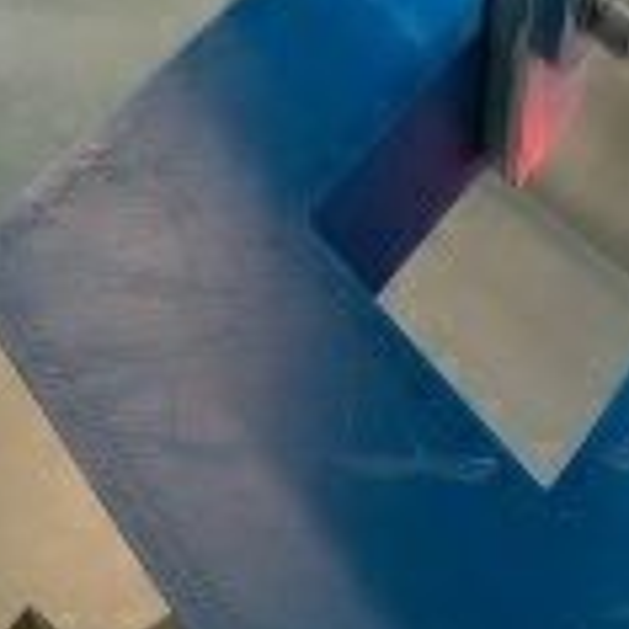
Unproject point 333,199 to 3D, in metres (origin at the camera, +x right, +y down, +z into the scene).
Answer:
(0.003, -0.012, 0.112)

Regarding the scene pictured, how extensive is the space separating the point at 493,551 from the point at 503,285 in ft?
1.42

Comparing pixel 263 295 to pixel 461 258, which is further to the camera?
pixel 461 258

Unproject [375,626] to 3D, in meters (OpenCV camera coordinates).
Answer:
(0.007, 0.025, 0.090)

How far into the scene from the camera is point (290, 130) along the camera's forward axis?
0.12 metres

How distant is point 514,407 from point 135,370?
1.114ft

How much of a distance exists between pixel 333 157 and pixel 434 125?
0.056 ft

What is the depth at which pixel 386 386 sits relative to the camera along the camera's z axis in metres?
0.10

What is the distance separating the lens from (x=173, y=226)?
11.2cm

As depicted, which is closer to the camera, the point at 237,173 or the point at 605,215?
the point at 237,173

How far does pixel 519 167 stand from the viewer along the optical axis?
0.419 feet

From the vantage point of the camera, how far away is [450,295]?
18.74 inches

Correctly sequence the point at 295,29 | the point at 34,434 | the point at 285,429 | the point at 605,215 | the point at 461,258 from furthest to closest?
the point at 605,215, the point at 461,258, the point at 34,434, the point at 295,29, the point at 285,429

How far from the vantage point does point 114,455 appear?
102 millimetres

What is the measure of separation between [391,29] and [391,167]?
1.6cm

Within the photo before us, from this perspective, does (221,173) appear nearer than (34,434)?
Yes

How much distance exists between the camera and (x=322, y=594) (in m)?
0.09

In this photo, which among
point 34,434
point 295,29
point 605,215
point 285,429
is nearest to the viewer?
point 285,429

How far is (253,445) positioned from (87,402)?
0.02 m

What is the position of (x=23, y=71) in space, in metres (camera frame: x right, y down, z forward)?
(-0.124, -0.079, 0.367)

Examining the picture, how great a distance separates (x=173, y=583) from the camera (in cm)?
9.6

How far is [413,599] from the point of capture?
90 millimetres
